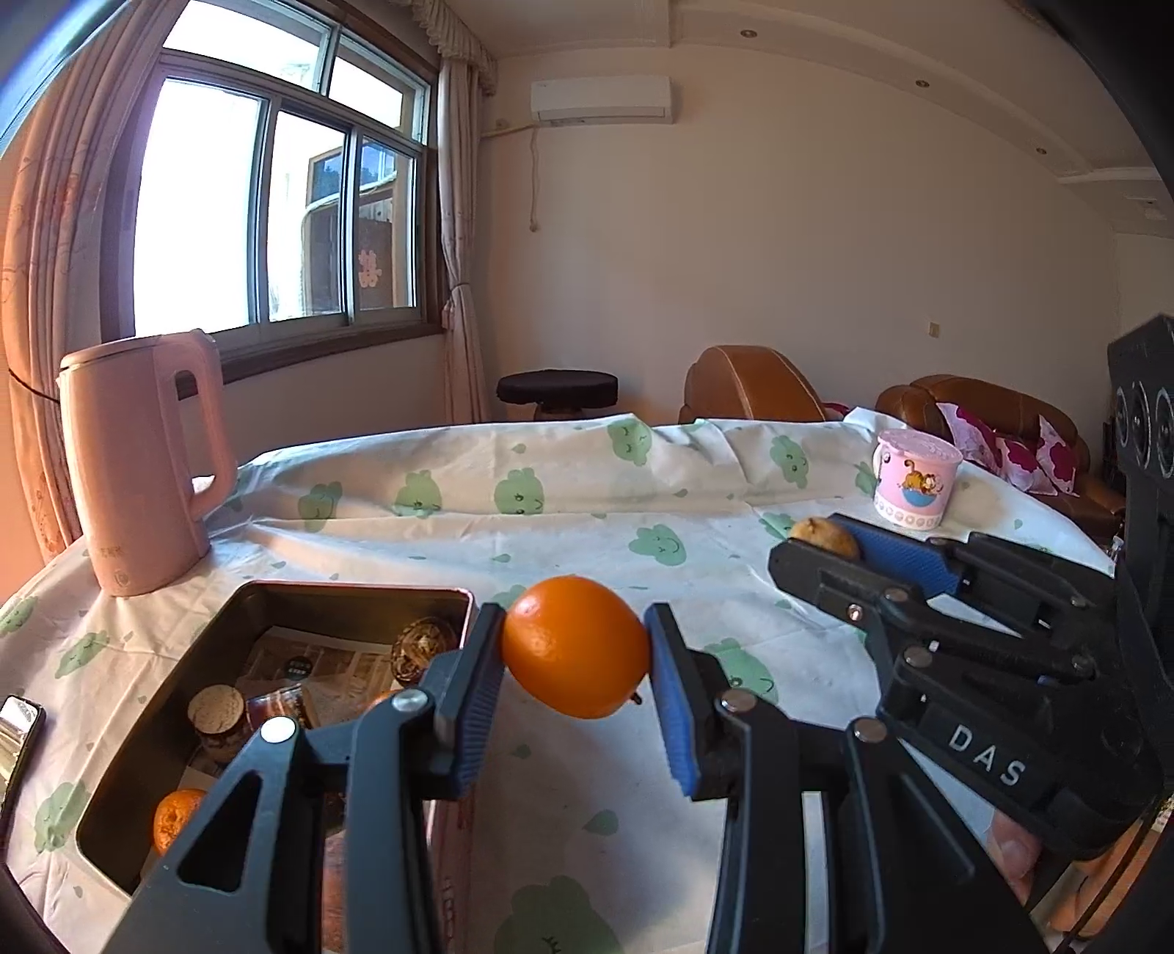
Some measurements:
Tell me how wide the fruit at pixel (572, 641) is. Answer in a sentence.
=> The estimated width of the fruit at pixel (572, 641) is 3.6cm.
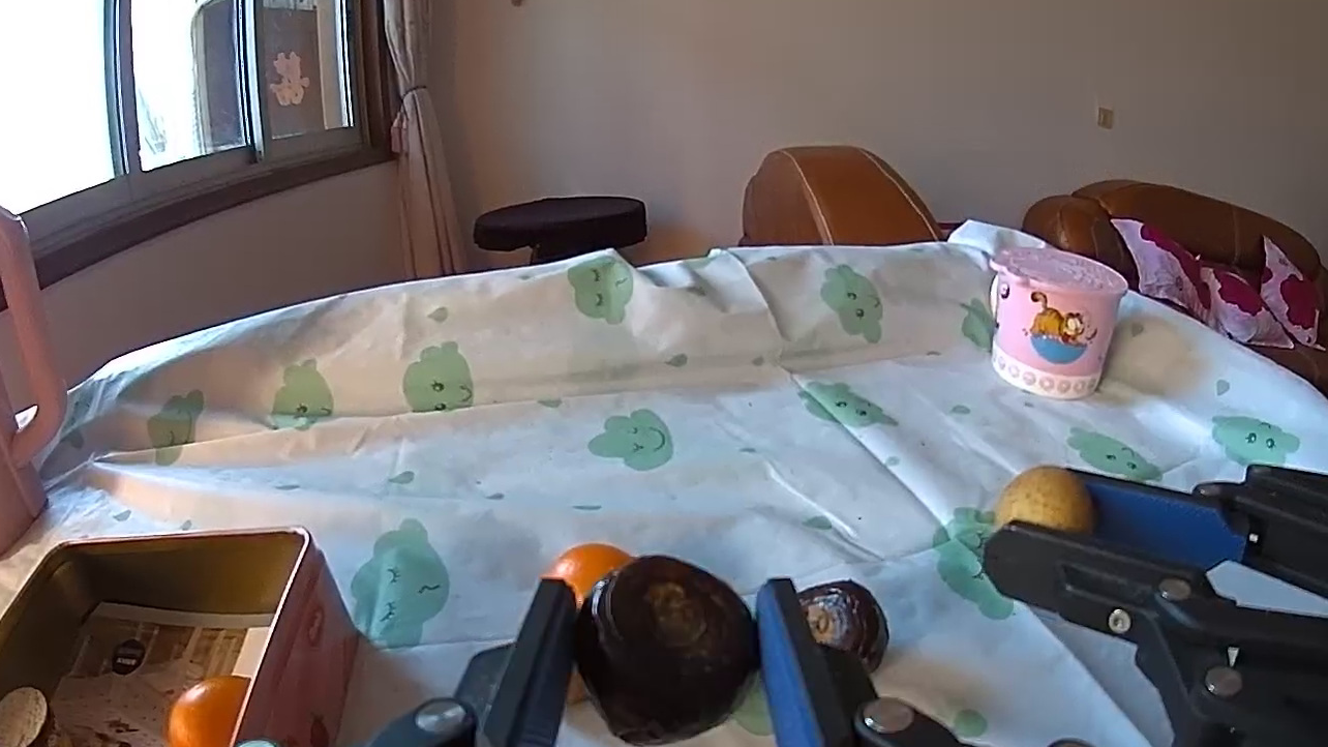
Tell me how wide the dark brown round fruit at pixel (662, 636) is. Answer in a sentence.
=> The estimated width of the dark brown round fruit at pixel (662, 636) is 3.3cm.
